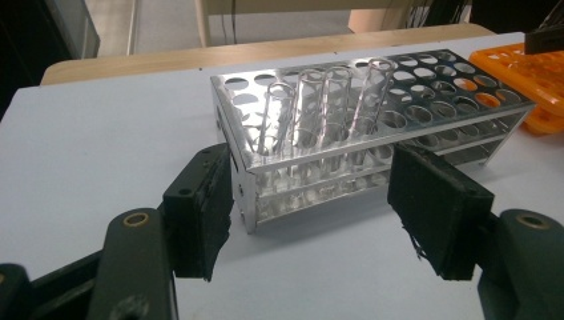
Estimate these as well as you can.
Camera-to-point 258,307 range? Reply in plain English.
Answer:
18.0 cm, roughly.
What's the z-distance of point 144,23 from the camera? Reply in plain English.
Answer:
Approximately 213.9 cm.
Give me the depth of the silver rack at 426,100. Reply in plain English.
Answer:
It's roughly 22.1 cm from the lens.
